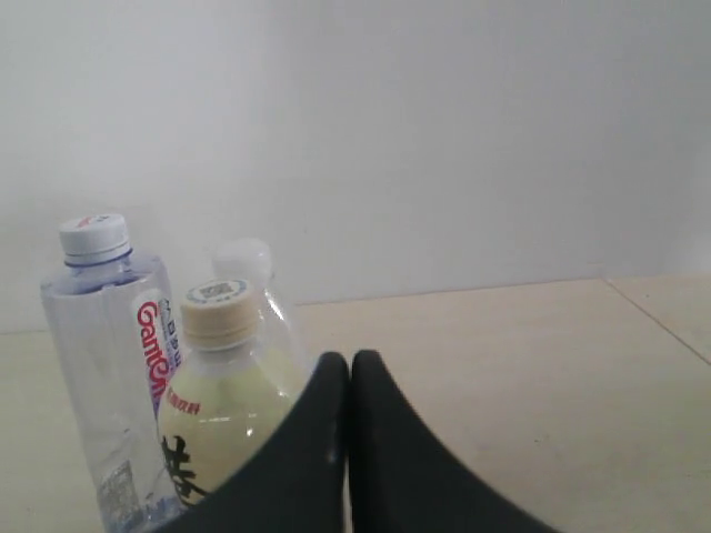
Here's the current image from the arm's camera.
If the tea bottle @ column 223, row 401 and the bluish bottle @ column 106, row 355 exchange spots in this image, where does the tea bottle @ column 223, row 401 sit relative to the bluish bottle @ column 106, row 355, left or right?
left
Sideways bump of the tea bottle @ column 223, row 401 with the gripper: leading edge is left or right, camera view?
left
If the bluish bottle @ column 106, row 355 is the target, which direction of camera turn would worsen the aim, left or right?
right
